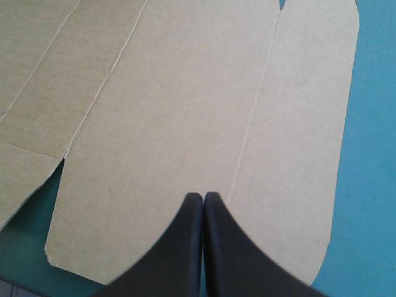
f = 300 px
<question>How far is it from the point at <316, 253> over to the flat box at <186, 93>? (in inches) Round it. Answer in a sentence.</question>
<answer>That's roughly 9 in.</answer>
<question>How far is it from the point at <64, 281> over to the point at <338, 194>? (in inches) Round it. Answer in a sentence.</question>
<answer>That's roughly 11 in.</answer>
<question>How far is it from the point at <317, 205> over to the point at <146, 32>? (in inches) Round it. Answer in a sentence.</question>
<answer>That's roughly 12 in.</answer>
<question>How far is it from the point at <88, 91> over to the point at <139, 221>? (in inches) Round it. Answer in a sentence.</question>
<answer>That's roughly 7 in.</answer>
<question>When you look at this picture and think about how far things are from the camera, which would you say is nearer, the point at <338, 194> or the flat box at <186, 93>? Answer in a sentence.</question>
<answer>It looks like the point at <338, 194> is nearer.</answer>
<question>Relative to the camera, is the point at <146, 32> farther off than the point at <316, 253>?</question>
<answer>Yep</answer>
